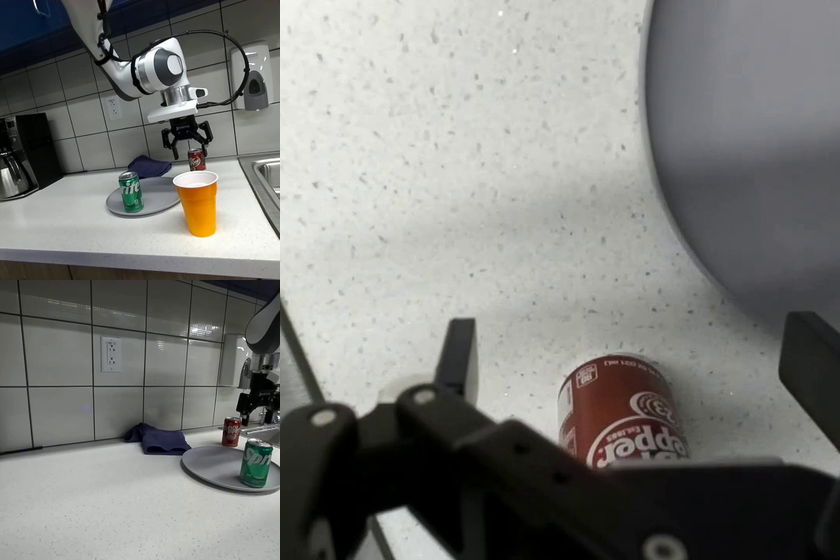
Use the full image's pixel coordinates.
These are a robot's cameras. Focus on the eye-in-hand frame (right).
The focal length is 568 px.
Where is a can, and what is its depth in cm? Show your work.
Position in the image: (619, 413)
Edges: (558, 416), (673, 404)
Apparent size = √((673 - 558)² + (416 - 404)²) = 116 px
Physical size ≈ 5.1 cm
Distance = focal length · physical size / apparent size = 568 · 5.1 / 116 = 25.0 cm
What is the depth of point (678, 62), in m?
0.218
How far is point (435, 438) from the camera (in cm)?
10.1
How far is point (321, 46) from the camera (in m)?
0.228
